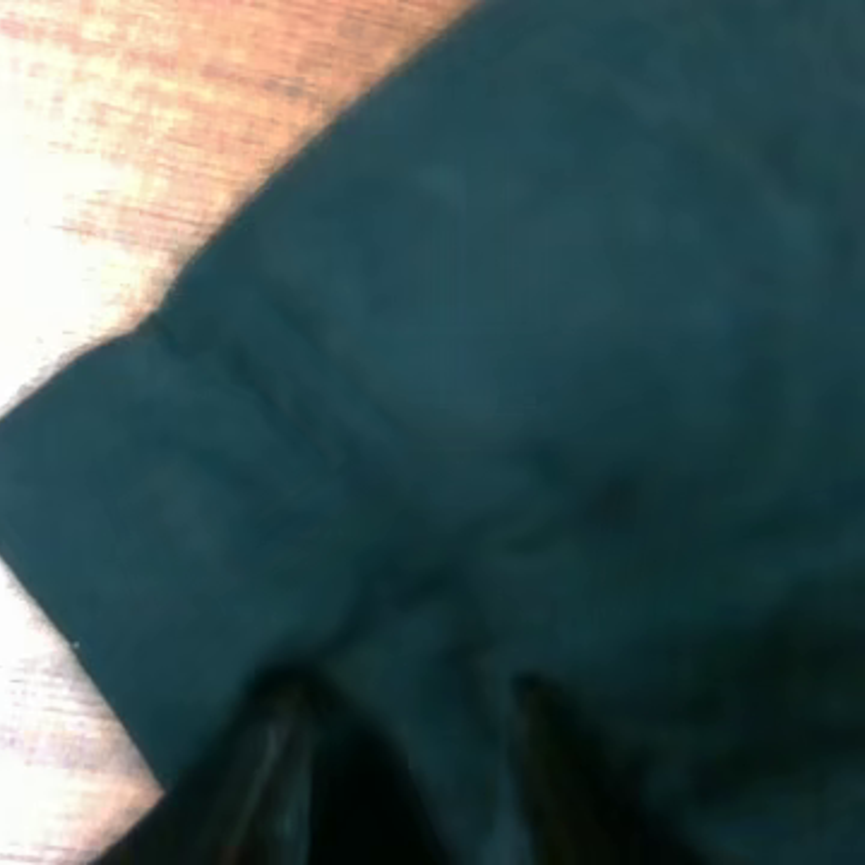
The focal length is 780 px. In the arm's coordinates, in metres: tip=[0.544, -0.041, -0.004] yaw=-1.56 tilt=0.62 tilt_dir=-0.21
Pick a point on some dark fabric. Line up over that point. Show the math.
Dark fabric: at (640, 397)
Where the gripper would land: (387, 690)
Gap right in the image ≈ 0.038 m
Gap up in the image ≈ 0.043 m
Image right, in the arm's axes = (cos(yaw), sin(yaw)) = (cos(-1.56), sin(-1.56)) = (0.011, -1.000)
Image up, in the arm's axes = (-sin(yaw), cos(yaw)) = (1.000, 0.011)
Move = gap right · image right + gap up · image up = 0.038 · (0.011, -1.000) + 0.043 · (1.000, 0.011) = (0.043, -0.038) m
New position = tip + move = (0.544, -0.041) + (0.043, -0.038) = (0.587, -0.079) m
Distance to move = √(0.043² + (-0.038)²) = 0.057 m
Lined up before the move (within 0.02 m)? 0.057 ≥ 0.02, so no
